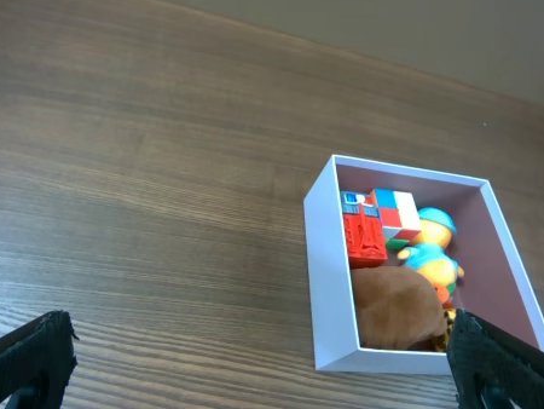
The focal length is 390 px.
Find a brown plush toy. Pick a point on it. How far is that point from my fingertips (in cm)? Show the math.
Where the fingertips would meet: pixel (259, 331), depth: about 9.5 cm
Brown plush toy: pixel (400, 318), depth: about 32.8 cm
Ahead = object depth - fingertip depth = 32.8 - 9.5 = 23.3 cm
Right of the fingertips: about 11.6 cm
Down from the fingertips: about 7.2 cm
Total distance = sqrt(ahead^2 + right^2 + down^2) = sqrt(23.3^2 + 11.6^2 + 7.2^2) = 27.0 cm
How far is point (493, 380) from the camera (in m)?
0.08
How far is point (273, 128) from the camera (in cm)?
52.5
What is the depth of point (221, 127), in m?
0.50
